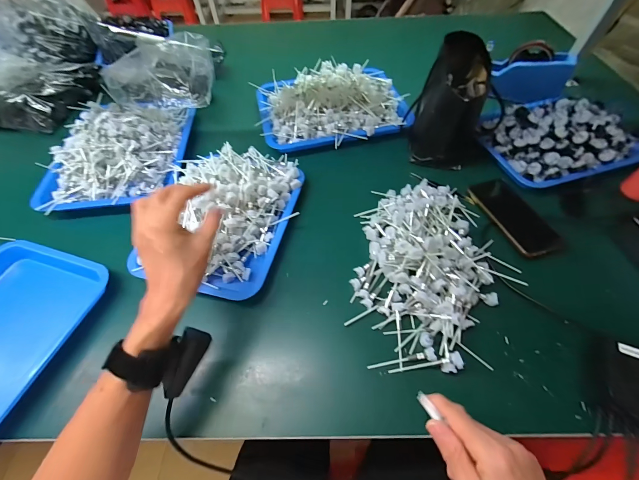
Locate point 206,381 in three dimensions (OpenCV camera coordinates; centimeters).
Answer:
(-15.9, 19.9, 39.3)

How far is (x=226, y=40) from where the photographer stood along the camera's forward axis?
1998mm

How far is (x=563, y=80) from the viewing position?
2.017 feet

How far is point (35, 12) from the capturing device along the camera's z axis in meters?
0.80

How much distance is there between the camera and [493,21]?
3.930 feet

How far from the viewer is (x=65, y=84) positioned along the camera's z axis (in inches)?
28.39

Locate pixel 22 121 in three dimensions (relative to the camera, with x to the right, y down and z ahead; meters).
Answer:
(-0.719, -0.286, 0.676)

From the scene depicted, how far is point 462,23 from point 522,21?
26.3 cm

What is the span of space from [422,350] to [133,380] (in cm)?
33.2

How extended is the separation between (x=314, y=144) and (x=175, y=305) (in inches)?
16.93

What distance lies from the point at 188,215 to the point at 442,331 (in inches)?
15.85

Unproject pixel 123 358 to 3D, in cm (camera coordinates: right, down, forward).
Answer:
(-17.8, 10.7, 25.2)

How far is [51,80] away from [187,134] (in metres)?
0.42

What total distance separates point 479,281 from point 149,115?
73.8 cm

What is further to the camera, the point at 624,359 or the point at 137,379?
the point at 624,359

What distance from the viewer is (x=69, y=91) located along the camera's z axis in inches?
28.79

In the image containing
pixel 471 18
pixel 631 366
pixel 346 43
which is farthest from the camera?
pixel 346 43

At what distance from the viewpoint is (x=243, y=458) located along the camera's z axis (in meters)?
0.46

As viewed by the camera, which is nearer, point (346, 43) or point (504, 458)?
point (504, 458)

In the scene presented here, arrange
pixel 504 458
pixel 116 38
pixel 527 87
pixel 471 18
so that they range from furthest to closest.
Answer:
pixel 471 18 > pixel 116 38 > pixel 527 87 > pixel 504 458

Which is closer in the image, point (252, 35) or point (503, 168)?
point (503, 168)

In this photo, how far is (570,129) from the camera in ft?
1.65

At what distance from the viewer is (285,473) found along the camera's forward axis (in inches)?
18.47
